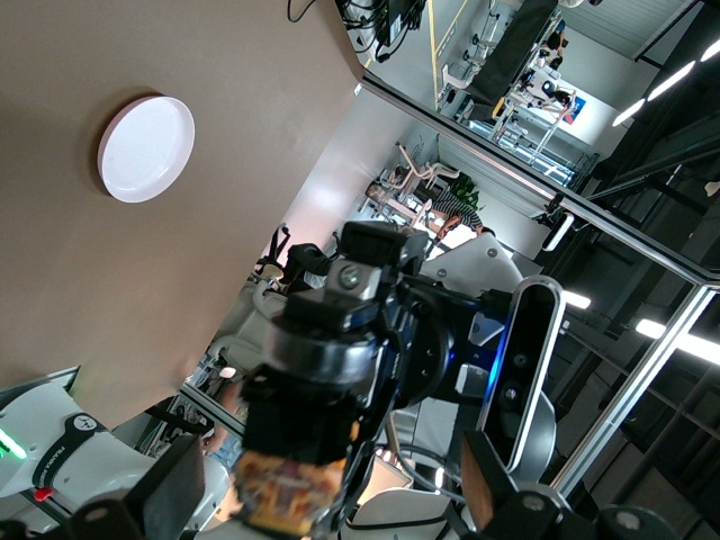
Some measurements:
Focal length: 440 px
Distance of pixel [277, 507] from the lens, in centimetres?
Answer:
21.1
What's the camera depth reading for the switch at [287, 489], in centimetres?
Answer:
21.0
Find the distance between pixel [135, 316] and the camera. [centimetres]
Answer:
93.7
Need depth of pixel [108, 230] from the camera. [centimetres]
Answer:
72.3
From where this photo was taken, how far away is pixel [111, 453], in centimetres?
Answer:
73.0
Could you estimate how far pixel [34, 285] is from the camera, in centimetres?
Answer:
64.8
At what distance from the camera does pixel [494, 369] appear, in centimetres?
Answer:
25.2
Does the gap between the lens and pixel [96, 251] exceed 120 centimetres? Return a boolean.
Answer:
False
